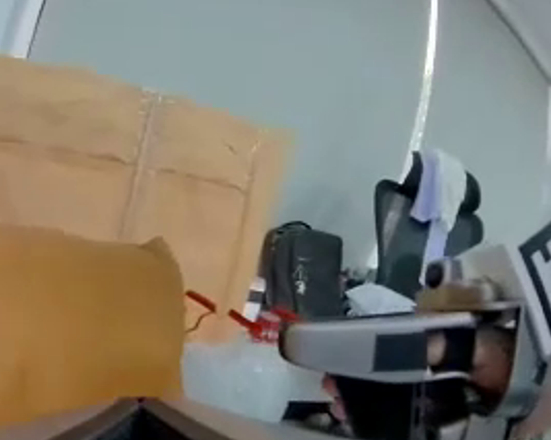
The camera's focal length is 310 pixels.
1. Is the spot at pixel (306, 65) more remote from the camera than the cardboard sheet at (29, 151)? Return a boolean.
True
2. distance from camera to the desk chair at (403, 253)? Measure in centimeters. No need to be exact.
Roughly 118 cm.
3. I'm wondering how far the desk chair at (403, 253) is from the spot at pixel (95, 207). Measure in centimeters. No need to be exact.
Around 103 cm.
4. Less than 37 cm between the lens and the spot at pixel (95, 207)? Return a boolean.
False
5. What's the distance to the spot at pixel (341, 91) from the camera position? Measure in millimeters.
1375 mm, roughly.
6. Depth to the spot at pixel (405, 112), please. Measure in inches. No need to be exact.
Depth: 63 in.
